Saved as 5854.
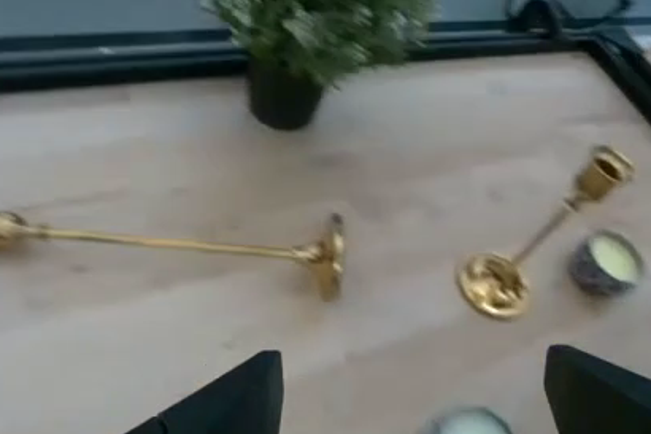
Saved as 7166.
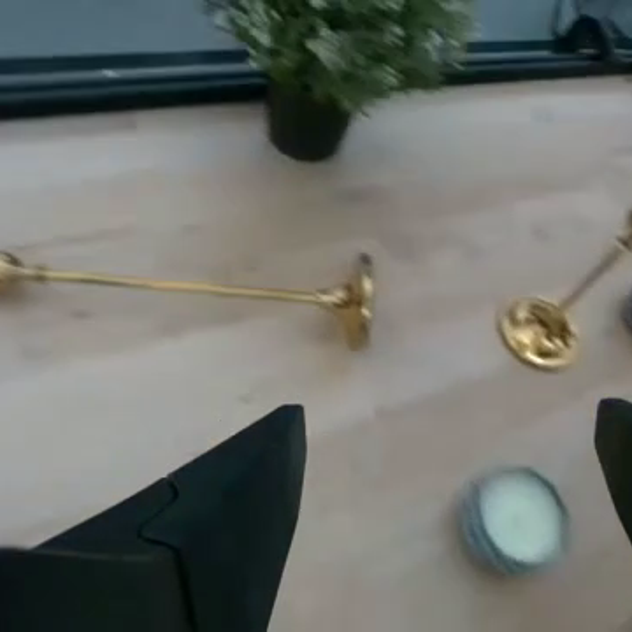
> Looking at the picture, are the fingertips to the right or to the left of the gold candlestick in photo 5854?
left
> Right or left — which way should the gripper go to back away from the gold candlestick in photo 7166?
left
